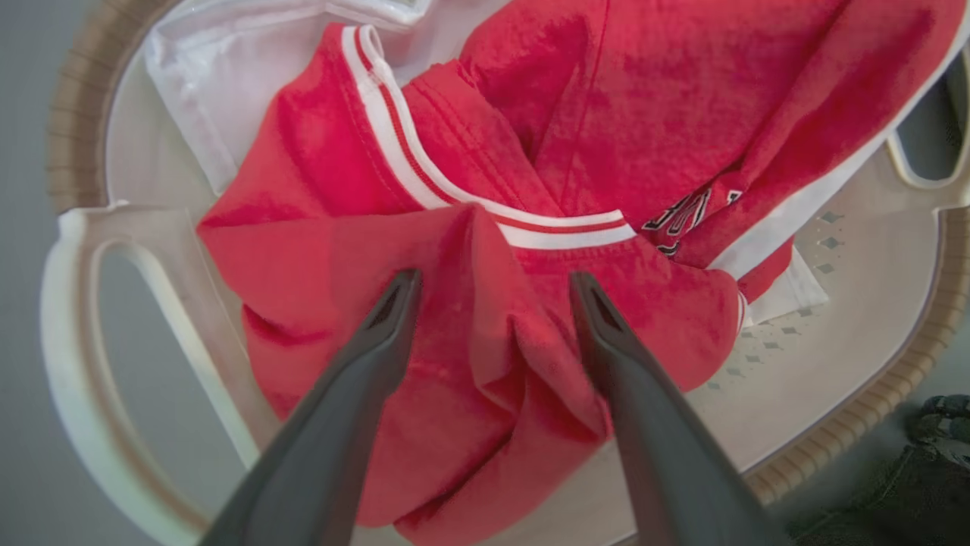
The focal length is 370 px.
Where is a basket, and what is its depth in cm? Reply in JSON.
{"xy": [827, 365], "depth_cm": 15.6}
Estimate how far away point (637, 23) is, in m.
0.13
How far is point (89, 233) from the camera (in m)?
0.09
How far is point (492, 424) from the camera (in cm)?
10.9
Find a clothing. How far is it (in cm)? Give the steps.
Pixel: (473, 177)
Endpoints: (349, 27), (740, 322)
Apparent size = √((740 − 349)² + (322 − 27)²) = 490 px
True size ≈ 20.1 cm
Depth = focal length × true size / apparent size = 370 × 20.1 / 490 = 15.2 cm
